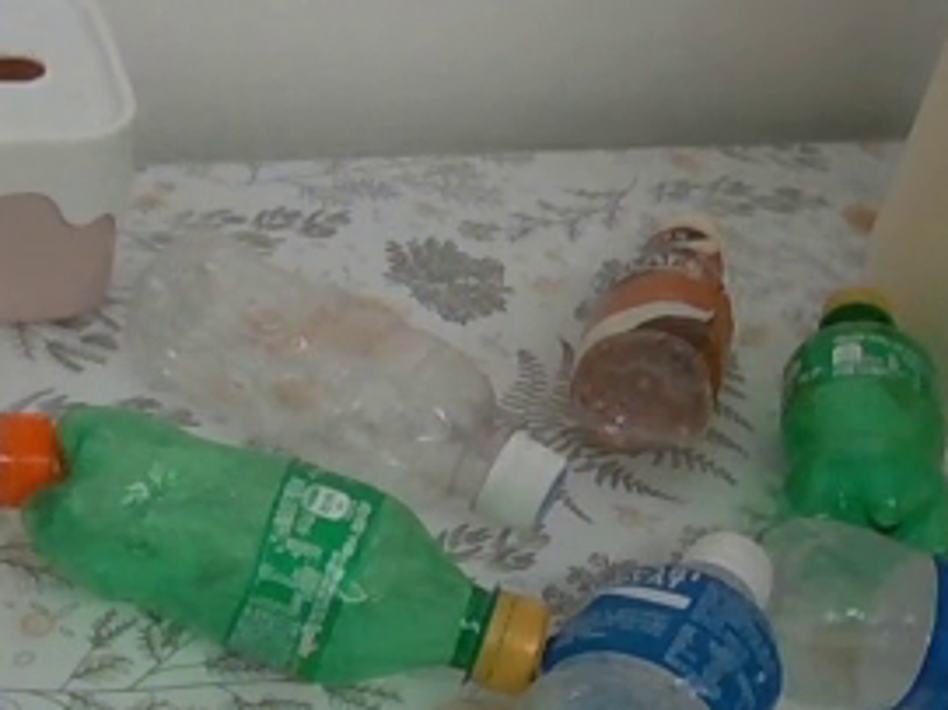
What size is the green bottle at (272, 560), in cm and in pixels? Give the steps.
Real size: about 15.6 cm
Edges: (49, 486), (540, 650)
Size in the image = sqrt((540 - 49)^2 + (650 - 486)^2) = 518 px
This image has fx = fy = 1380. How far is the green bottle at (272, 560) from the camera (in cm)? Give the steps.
Depth = focal length * real size / size in the image = 1380 * 15.6 / 518 = 41.6 cm
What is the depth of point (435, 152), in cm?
76.9
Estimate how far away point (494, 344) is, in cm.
59.1
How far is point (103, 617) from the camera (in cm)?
43.8
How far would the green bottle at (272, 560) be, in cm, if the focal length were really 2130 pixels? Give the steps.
Depth = focal length * real size / size in the image = 2130 * 15.6 / 518 = 64.1 cm
